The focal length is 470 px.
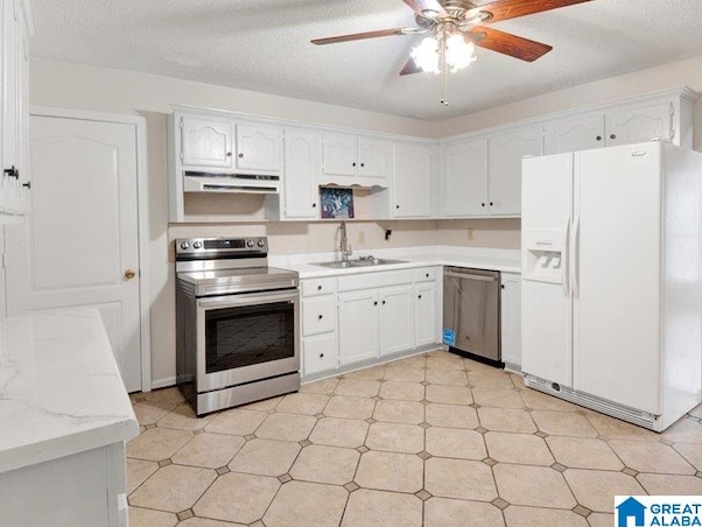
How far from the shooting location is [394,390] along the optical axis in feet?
11.6

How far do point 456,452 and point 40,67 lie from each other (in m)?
3.53

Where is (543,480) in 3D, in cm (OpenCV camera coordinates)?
(94, 106, 230)

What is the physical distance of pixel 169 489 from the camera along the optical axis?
2277 millimetres

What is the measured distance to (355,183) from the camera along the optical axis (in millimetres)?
4239

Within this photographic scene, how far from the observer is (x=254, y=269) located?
3.71m

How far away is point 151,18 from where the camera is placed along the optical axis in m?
2.52

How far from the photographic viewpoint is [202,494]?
2.23 metres

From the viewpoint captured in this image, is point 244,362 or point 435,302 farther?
point 435,302

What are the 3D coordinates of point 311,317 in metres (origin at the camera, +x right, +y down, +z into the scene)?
(-0.30, 0.42, 3.65)

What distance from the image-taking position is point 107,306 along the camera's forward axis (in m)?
3.36

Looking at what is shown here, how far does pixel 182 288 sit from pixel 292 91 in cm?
182

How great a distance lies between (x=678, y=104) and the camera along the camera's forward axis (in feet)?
10.1

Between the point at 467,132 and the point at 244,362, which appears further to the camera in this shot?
the point at 467,132

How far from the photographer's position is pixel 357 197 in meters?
4.59

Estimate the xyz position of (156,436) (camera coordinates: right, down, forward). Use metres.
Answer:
(-1.16, 1.03, 2.82)

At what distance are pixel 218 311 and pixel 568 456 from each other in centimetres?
226

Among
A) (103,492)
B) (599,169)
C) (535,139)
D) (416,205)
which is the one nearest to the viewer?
(103,492)

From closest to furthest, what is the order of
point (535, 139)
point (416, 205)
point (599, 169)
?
point (599, 169) → point (535, 139) → point (416, 205)

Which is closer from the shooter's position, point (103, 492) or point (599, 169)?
point (103, 492)

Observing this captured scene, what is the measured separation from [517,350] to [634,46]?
230cm

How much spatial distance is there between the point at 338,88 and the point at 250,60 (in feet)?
2.79

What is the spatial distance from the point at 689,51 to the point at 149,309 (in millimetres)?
4145
